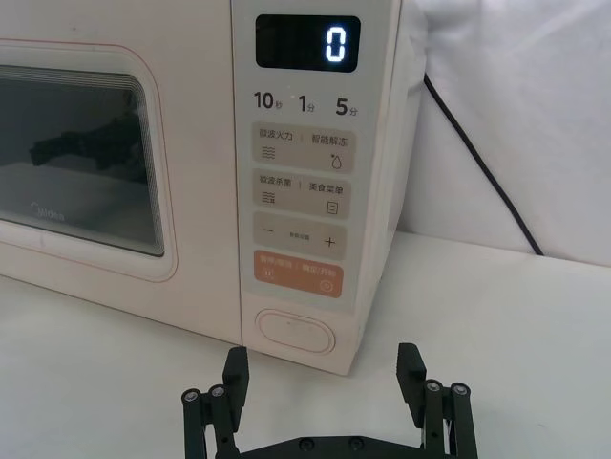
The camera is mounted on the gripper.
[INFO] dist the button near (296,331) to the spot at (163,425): 10.1 cm.
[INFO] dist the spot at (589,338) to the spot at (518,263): 13.5 cm.
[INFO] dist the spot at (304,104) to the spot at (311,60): 2.1 cm.
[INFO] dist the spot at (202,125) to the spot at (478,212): 38.7 cm.
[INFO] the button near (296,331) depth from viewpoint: 25.7 cm.
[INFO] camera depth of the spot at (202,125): 21.9 cm.
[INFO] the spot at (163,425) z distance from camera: 23.5 cm.
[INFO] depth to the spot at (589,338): 33.1 cm.
